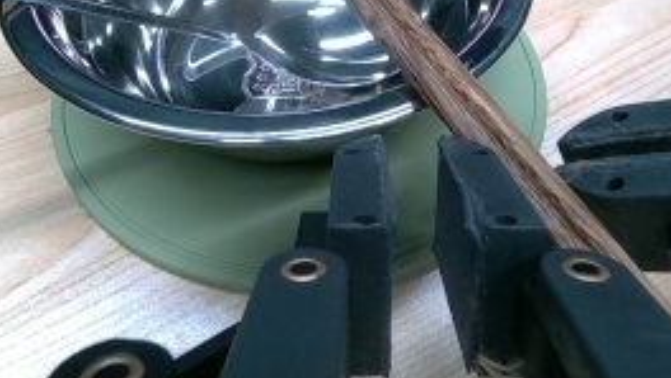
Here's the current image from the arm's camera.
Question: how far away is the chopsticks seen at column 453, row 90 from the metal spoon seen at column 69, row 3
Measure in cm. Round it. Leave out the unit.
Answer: 10

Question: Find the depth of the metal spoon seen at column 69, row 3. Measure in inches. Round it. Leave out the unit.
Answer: 5

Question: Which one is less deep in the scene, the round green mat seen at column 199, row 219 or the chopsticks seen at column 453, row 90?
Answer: chopsticks

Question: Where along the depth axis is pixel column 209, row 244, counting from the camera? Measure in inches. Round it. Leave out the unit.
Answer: 6

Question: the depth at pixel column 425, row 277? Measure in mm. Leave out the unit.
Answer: 147

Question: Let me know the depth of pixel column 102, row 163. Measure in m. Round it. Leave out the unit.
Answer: 0.16

